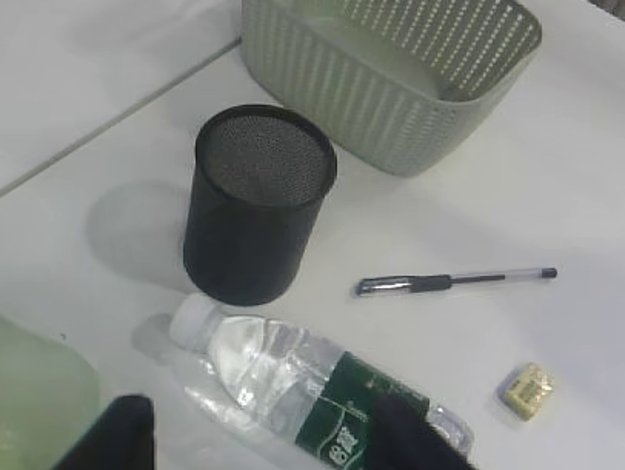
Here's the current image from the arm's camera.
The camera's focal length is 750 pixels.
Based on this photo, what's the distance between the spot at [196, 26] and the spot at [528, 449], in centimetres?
42.2 cm.
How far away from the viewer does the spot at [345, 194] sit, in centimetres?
56.8 cm.
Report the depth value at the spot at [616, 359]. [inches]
20.9 in.
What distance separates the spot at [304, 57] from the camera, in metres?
0.549 m.
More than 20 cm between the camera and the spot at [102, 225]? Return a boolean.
True
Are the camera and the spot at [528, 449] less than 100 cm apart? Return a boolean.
True
